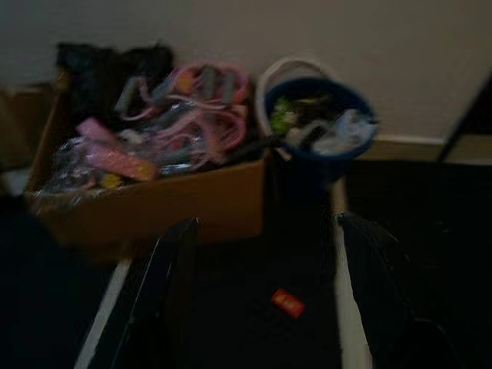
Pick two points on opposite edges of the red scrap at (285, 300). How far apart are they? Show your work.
Physical size ≈ 8.4 cm
Edges: (275, 293), (301, 312)
Size in pixels = √((301 - 275)² + (312 - 293)²) = 32 px
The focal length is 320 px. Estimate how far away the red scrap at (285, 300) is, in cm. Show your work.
Depth = focal length × physical size / size in pixels = 320 × 8.4 / 32 = 84.0 cm
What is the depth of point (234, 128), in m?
0.79
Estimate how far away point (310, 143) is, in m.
0.84
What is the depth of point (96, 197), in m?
0.65
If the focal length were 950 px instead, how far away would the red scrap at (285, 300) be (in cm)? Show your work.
Depth = focal length × physical size / size in pixels = 950 × 8.4 / 32 = 249.4 cm
